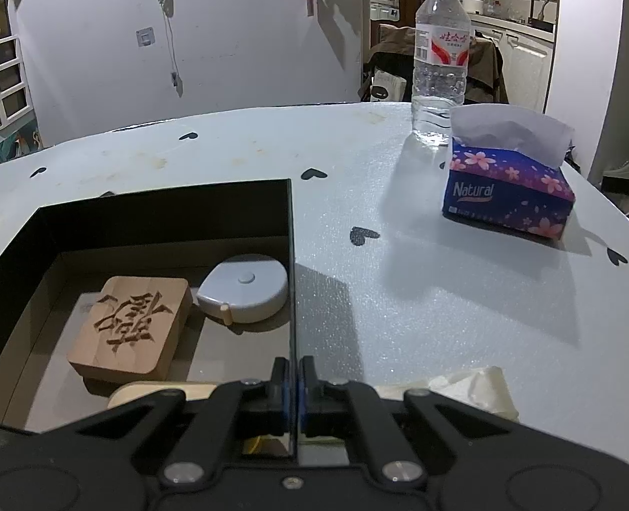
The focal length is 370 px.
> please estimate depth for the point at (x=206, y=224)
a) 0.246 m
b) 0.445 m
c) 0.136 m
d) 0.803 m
a) 0.246 m
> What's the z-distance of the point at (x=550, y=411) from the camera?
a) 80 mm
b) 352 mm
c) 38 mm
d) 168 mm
d) 168 mm
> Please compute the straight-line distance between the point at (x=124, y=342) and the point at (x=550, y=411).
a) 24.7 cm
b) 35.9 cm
a) 24.7 cm
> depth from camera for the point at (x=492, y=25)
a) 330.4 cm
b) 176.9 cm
b) 176.9 cm
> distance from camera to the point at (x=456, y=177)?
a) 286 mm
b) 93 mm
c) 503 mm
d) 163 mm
a) 286 mm
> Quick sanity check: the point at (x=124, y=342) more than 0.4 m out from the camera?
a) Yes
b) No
b) No
